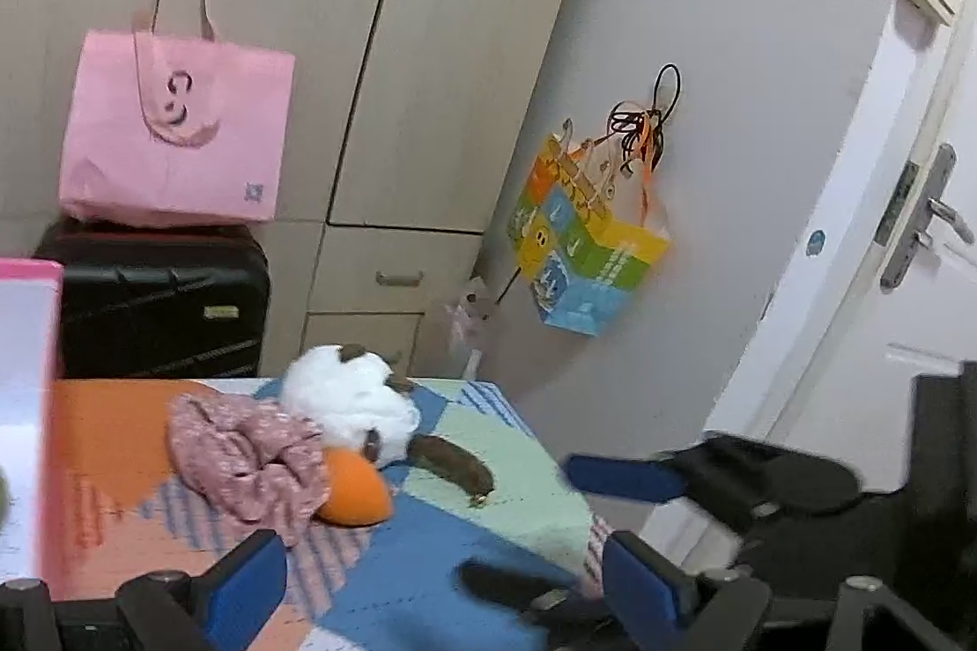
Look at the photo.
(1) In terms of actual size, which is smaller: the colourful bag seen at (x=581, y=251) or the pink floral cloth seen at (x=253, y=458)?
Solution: the pink floral cloth
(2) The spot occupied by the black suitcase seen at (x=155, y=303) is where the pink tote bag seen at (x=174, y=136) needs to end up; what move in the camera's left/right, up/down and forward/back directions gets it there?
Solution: left by 2.1 centimetres, down by 23.3 centimetres and forward by 2.2 centimetres
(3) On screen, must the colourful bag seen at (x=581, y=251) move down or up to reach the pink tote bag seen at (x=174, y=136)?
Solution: up
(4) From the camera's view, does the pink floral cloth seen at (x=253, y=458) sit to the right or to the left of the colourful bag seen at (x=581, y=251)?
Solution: left
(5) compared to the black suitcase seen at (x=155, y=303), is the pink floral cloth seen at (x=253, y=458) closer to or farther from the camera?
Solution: closer
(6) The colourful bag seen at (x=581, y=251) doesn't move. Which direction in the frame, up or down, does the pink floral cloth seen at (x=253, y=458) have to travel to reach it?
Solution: up
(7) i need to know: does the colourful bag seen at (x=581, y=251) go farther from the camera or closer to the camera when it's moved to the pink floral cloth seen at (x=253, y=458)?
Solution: closer
